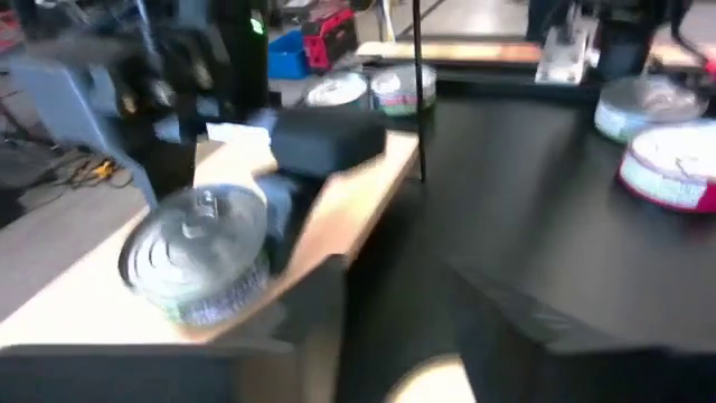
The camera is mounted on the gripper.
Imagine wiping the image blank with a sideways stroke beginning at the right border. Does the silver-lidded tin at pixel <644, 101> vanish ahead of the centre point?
yes

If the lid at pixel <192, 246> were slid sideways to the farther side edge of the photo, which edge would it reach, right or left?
right

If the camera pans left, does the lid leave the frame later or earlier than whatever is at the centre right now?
later

